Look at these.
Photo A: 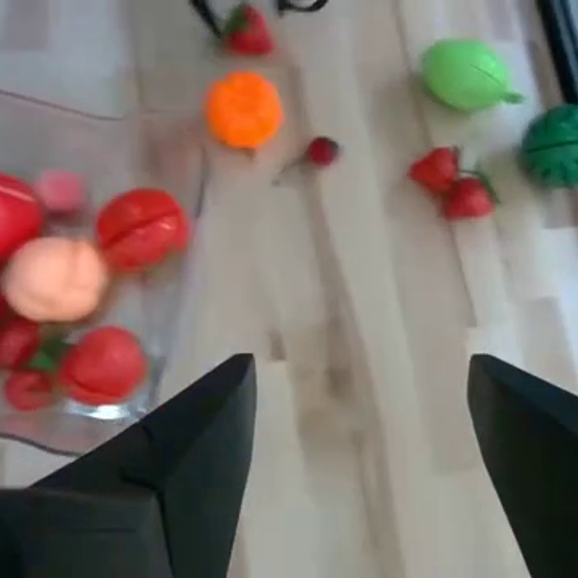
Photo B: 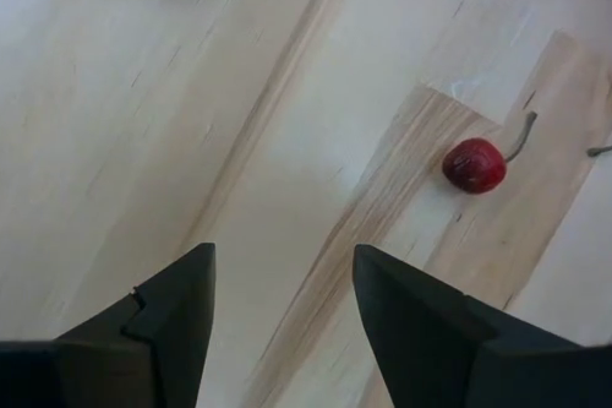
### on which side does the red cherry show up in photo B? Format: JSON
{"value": "right"}

